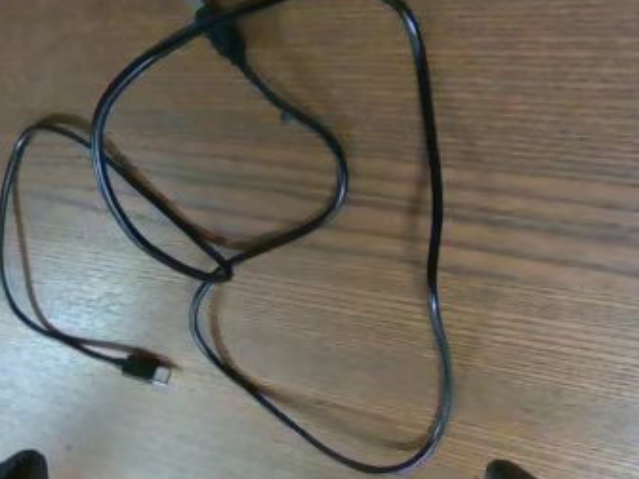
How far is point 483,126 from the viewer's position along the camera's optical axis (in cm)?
20.4

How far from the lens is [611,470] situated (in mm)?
224

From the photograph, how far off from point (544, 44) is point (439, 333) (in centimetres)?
10.2

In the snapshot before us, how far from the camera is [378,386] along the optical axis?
0.248 meters

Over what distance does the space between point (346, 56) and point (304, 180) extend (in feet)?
0.154

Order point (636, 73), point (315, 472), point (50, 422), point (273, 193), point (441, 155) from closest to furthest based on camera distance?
point (636, 73), point (441, 155), point (273, 193), point (315, 472), point (50, 422)

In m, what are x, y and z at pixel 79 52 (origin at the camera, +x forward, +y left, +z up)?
(0.252, 0.100, 0.078)

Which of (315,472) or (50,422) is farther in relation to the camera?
(50,422)

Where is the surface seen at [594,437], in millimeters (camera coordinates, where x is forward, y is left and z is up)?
(222, -96, -70)

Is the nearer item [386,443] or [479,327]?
[479,327]

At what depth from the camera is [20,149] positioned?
0.279 meters

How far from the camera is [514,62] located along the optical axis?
0.195 metres

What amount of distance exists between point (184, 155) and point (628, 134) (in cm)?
15.7

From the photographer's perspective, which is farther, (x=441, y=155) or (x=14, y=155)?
(x=14, y=155)

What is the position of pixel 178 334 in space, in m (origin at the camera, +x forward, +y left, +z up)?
(0.278, 0.065, -0.044)

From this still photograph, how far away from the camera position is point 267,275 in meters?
0.251

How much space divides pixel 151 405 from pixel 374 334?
0.128 meters

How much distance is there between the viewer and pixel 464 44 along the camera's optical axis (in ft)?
0.652

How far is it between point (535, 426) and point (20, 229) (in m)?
0.247

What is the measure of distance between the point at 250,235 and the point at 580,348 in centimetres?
12.6

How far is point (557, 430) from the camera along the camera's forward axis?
226mm

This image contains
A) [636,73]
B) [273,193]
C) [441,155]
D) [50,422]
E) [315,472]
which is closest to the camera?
[636,73]

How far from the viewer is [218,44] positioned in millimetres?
222
